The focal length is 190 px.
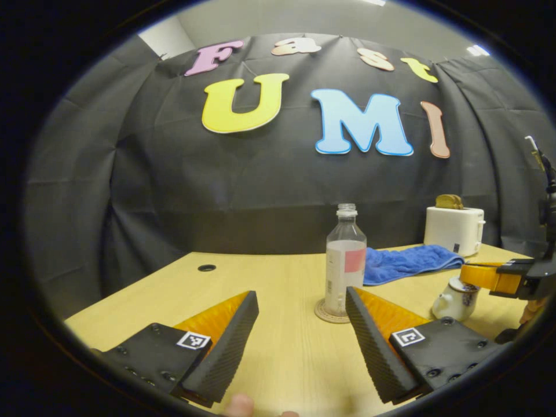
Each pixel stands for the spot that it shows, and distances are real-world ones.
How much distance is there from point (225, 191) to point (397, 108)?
0.770m

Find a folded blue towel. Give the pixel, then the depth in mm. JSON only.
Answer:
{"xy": [406, 262], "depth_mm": 377}

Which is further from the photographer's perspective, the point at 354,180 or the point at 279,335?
the point at 354,180

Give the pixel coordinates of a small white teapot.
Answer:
(454, 300)

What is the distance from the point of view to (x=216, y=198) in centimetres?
62.0

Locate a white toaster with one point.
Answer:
[454, 230]

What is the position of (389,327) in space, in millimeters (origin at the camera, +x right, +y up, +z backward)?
(56, -71, -64)

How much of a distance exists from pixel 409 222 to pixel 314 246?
1.217ft

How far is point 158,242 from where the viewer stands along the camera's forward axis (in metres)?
0.658

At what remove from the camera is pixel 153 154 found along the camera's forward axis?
63.6 cm

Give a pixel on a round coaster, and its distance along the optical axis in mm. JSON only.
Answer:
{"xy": [328, 316], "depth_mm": 254}

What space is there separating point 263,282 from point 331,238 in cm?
26.2

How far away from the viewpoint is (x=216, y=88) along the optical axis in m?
0.599

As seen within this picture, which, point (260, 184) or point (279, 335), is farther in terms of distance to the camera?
point (260, 184)

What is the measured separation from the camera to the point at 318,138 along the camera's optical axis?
57.2 centimetres

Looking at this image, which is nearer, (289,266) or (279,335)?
(279,335)

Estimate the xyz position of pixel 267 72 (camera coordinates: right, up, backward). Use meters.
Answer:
(-0.063, 0.657, -0.583)

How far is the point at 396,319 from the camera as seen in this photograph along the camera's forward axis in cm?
6.9

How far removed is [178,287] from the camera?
386mm

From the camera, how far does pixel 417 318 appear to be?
0.063 metres

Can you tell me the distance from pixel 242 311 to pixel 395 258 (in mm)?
465
